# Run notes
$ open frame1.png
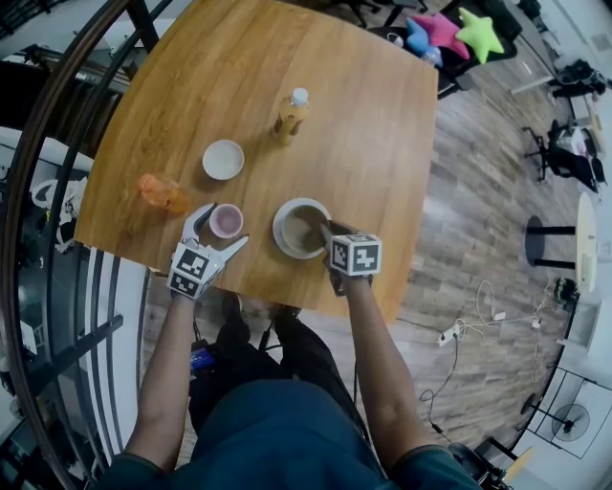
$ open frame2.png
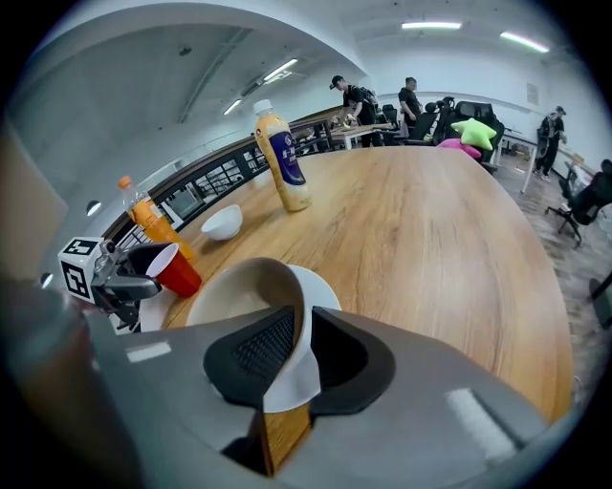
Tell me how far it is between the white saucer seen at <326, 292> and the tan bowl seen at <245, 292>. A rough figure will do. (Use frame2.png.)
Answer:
8 centimetres
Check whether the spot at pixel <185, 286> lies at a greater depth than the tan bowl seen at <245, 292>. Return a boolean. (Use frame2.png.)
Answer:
true
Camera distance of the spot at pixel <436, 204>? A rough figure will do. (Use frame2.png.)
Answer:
20 centimetres
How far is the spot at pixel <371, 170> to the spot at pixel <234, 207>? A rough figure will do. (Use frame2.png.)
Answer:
39 centimetres
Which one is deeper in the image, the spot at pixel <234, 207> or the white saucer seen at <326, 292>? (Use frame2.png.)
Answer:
the spot at pixel <234, 207>
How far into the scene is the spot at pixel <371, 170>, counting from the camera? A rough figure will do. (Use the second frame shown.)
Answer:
38 centimetres
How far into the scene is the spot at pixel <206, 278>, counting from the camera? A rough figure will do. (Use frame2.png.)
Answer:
24 centimetres
